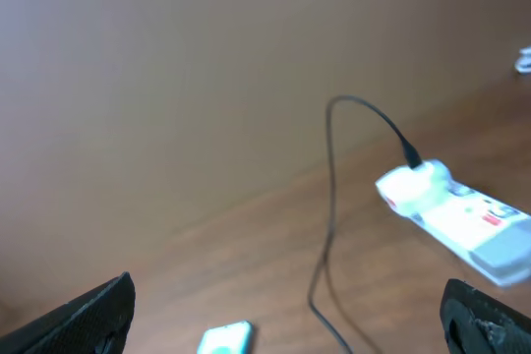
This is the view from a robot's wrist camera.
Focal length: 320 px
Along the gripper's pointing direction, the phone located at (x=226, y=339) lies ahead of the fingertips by 6.9 in.
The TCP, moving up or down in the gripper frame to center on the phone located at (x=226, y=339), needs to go 9.6 in down.
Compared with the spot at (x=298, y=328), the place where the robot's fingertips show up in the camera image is higher.
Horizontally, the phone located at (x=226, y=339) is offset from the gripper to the left.
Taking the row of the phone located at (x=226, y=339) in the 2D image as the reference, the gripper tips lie above it.
